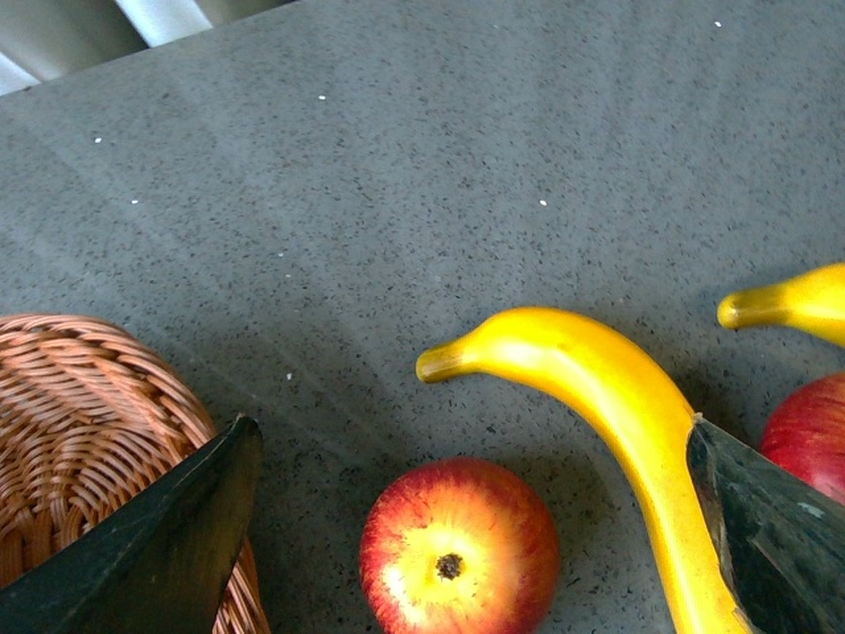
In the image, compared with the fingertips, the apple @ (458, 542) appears lower.
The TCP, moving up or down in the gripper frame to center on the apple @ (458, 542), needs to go 7.8 cm down.
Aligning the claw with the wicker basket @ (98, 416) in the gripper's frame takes 17.1 cm to the left and 10.2 cm down.
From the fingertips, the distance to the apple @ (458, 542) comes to 8.6 cm.
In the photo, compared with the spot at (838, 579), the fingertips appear higher.
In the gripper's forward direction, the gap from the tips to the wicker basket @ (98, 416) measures 12.8 cm.
